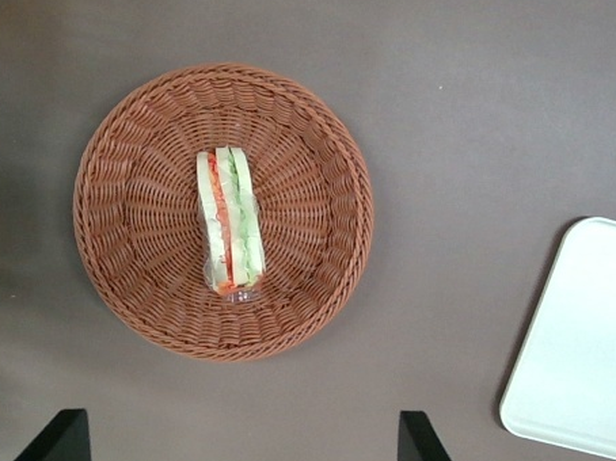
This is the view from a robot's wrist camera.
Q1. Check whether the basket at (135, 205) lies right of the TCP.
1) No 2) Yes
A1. 1) No

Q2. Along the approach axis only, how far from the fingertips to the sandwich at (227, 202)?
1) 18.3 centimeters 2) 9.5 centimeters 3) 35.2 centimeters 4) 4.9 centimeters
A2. 3) 35.2 centimeters

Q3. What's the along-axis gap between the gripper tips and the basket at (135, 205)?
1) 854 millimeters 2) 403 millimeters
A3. 2) 403 millimeters

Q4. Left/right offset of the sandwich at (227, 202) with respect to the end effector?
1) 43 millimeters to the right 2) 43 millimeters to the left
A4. 2) 43 millimeters to the left

